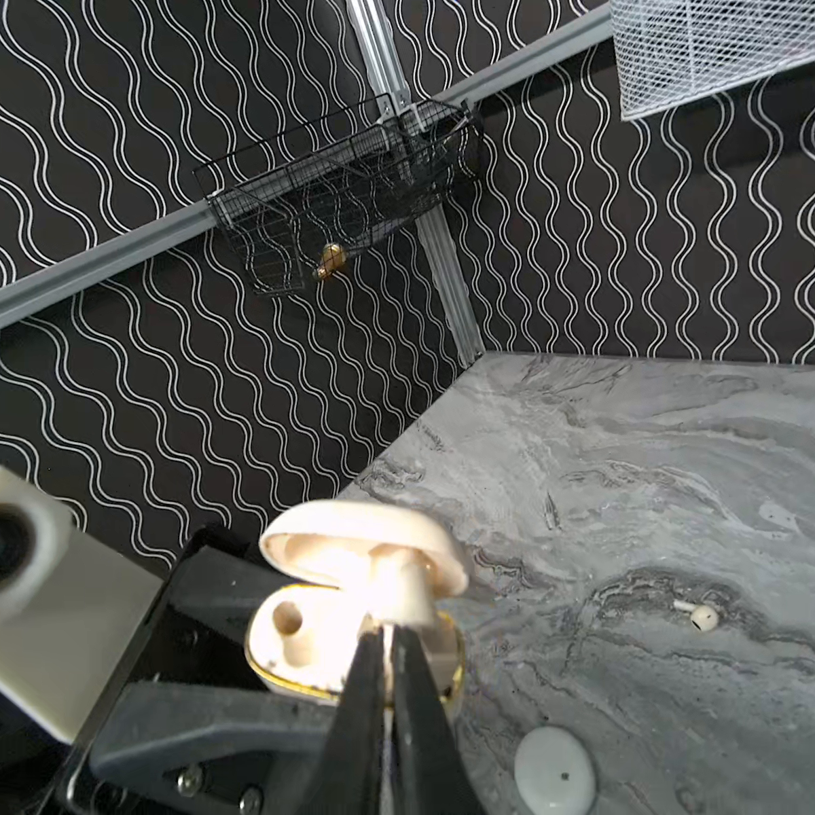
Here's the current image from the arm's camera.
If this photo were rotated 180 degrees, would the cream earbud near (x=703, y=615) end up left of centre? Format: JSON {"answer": "yes"}
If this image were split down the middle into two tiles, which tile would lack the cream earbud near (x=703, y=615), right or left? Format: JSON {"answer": "left"}
